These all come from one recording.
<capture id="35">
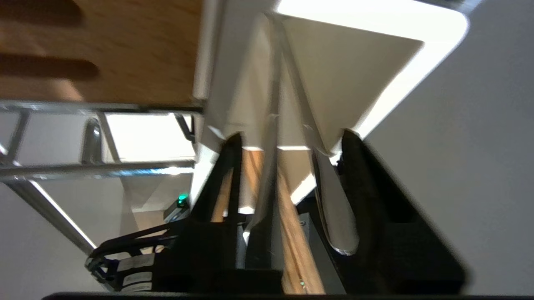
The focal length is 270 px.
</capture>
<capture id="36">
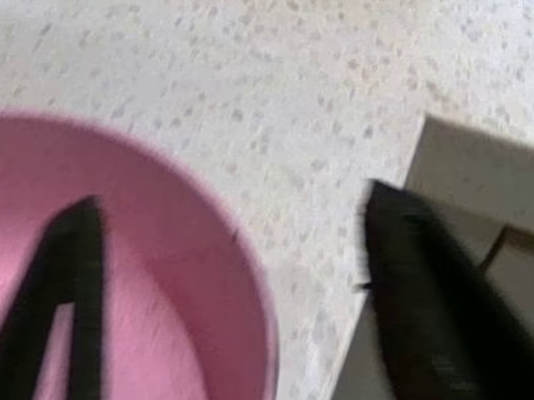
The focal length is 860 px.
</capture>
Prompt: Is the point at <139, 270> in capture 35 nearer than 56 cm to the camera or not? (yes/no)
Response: yes

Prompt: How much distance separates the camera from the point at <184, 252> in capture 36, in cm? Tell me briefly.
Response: About 21 cm.

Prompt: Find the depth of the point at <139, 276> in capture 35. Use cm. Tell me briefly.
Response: Roughly 40 cm.

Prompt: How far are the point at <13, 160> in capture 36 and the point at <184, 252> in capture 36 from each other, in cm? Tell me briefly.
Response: roughly 5 cm

